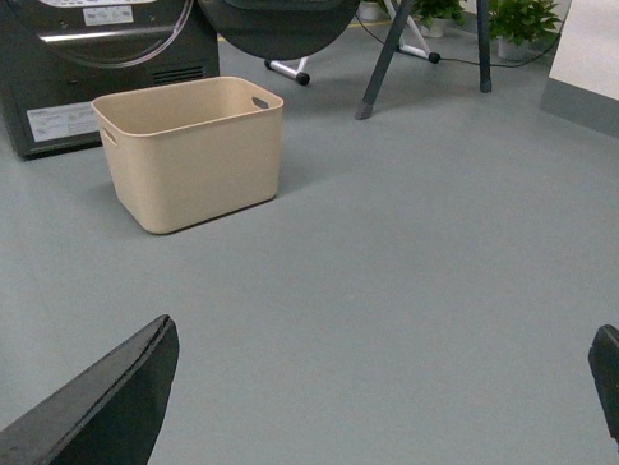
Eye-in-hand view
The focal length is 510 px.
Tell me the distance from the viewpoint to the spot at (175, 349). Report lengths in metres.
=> Around 0.104m.
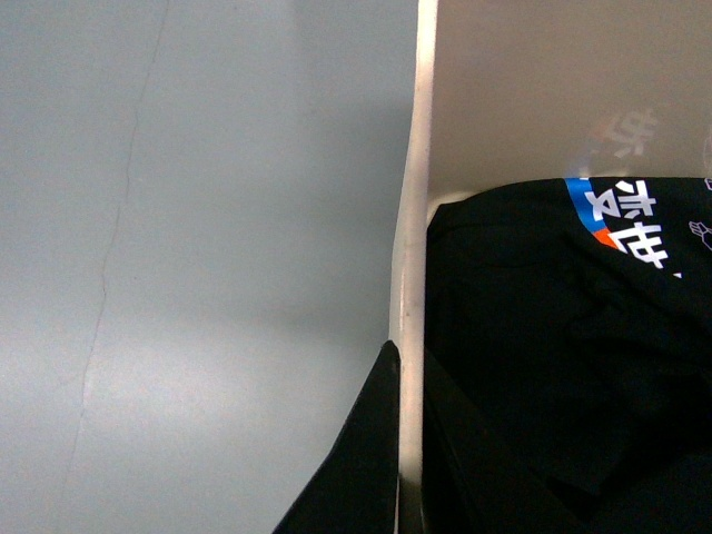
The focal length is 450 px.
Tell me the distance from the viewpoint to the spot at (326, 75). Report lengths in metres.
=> Around 0.310m.
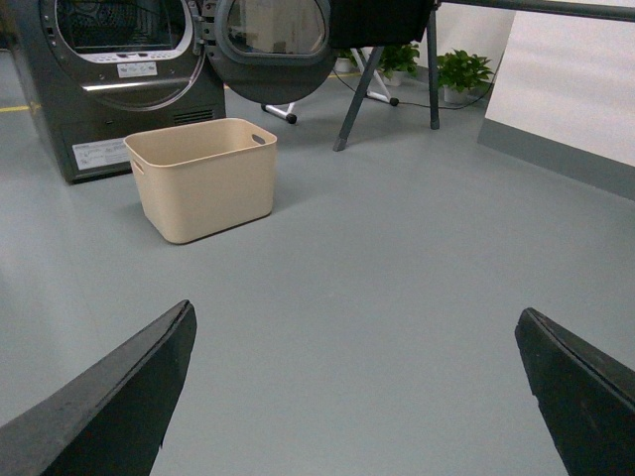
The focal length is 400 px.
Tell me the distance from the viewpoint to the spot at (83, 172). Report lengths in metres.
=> Around 1.300m.
